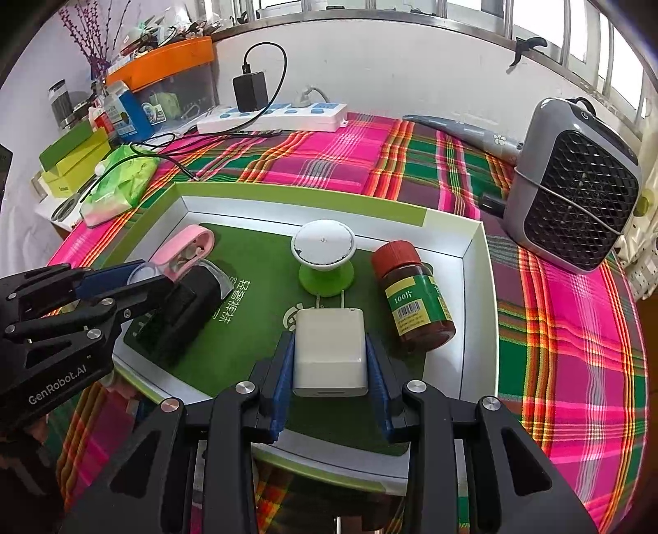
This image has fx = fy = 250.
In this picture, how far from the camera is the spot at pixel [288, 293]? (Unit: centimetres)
15.1 centimetres
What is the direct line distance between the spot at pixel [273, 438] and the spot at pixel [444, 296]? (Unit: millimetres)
125 millimetres
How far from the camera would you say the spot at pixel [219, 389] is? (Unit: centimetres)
11.6 centimetres
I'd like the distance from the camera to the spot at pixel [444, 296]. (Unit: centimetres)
14.5 centimetres
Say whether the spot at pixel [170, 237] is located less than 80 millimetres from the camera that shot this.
no
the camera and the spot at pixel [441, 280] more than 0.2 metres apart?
no
